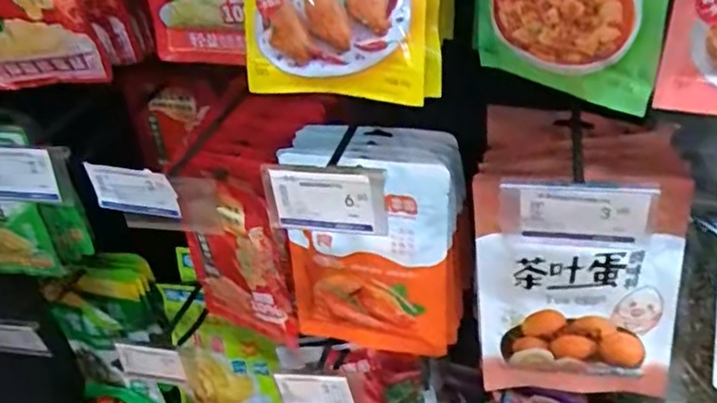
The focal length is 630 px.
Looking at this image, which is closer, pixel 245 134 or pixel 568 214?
pixel 568 214

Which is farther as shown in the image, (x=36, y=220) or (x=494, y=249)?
(x=36, y=220)

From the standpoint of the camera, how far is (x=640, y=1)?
1.036 ft

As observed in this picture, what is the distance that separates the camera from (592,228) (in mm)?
347

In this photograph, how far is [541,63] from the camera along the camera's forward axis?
0.373 m

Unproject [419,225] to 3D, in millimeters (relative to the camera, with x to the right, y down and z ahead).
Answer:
(43, 17, 452)

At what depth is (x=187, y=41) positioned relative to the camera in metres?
0.507

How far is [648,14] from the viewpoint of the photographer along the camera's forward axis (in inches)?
12.51

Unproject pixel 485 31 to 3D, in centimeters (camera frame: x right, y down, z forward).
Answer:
(8.2, -11.0, 40.7)

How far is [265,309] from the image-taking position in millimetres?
537

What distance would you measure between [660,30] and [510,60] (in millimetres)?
91

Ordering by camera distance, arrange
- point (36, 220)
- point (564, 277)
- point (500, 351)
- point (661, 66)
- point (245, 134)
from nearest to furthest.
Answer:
1. point (661, 66)
2. point (564, 277)
3. point (500, 351)
4. point (245, 134)
5. point (36, 220)

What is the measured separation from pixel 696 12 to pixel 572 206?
0.116 metres

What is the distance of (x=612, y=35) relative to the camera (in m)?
0.336

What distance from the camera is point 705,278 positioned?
1.426ft

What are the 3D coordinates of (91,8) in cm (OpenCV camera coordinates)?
(-21.2, -15.2, 49.8)

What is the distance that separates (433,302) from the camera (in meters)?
0.476

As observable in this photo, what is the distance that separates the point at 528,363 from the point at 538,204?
171 mm

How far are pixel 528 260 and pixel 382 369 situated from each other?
0.756 feet

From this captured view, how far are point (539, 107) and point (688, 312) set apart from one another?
181mm

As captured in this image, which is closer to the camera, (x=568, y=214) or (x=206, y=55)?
(x=568, y=214)

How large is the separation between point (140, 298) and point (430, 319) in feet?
1.326

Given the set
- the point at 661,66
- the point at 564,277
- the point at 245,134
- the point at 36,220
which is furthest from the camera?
the point at 36,220
